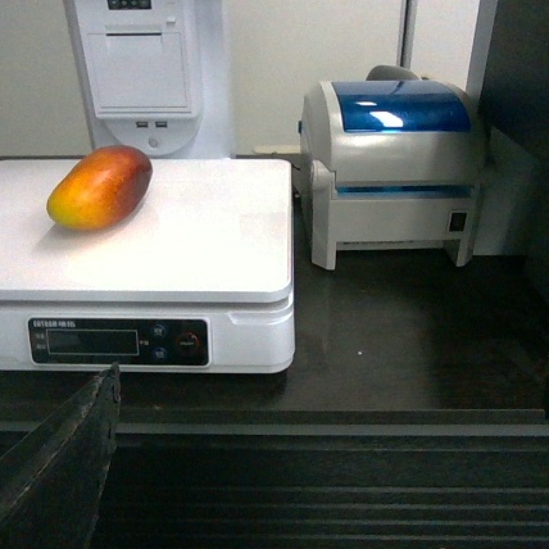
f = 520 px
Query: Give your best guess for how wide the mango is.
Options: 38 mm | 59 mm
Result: 59 mm
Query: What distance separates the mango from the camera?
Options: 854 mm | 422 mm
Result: 422 mm
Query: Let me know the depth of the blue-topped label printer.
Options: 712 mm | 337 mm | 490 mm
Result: 490 mm
